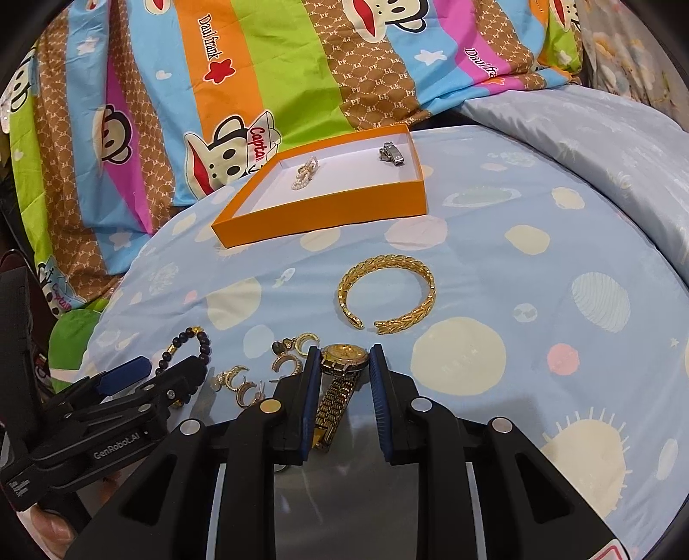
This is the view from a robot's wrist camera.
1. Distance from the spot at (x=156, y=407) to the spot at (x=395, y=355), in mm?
The estimated distance from the spot at (x=156, y=407) to the spot at (x=395, y=355) is 124 mm.
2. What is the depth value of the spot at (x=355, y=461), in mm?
The spot at (x=355, y=461) lies at roughly 102 mm from the camera.
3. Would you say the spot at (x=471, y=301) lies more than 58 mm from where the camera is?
yes
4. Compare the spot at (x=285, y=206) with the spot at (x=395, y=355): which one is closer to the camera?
Of the spot at (x=285, y=206) and the spot at (x=395, y=355), the camera is closer to the spot at (x=395, y=355).
